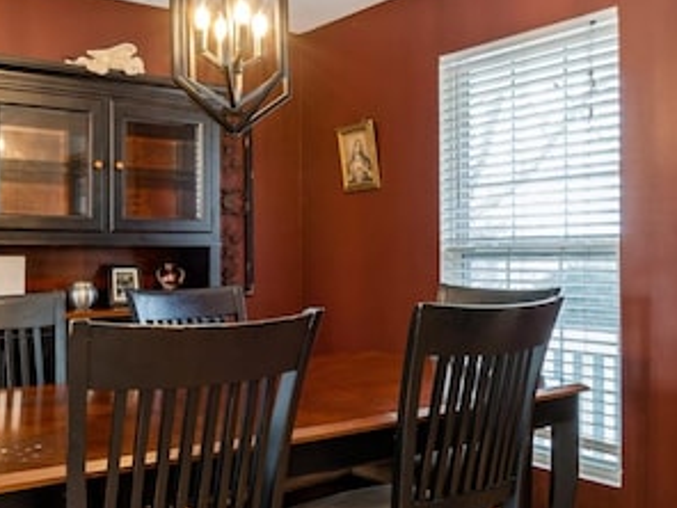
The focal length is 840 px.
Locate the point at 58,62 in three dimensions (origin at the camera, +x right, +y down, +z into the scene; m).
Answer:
(-1.17, -0.79, 3.44)

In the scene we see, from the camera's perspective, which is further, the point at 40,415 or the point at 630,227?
the point at 630,227

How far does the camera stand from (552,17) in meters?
3.41

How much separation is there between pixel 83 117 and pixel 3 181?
0.43 m

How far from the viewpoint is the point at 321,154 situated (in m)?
4.52

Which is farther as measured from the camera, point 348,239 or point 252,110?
point 348,239

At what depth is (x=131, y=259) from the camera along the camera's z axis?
12.9 ft

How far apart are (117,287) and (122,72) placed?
959 mm

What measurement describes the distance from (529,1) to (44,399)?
98.0 inches

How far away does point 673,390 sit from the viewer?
119 inches

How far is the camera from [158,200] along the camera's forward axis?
3.71 m

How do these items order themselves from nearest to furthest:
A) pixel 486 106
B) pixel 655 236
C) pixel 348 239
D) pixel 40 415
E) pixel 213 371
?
pixel 213 371
pixel 40 415
pixel 655 236
pixel 486 106
pixel 348 239

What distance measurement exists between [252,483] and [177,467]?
0.53ft

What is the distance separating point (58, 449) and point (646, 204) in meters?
2.32

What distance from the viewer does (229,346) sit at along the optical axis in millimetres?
1425

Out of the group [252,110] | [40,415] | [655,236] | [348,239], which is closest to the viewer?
[40,415]

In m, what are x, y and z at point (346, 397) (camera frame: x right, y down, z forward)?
(0.02, 0.37, 2.15)

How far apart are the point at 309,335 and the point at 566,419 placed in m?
1.21

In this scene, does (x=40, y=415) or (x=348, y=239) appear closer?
(x=40, y=415)

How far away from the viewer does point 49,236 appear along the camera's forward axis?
3.36m

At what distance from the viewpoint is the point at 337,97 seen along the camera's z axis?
14.5 ft

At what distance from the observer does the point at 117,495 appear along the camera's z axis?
140cm

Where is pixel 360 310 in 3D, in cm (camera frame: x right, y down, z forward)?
(10, 28, 427)
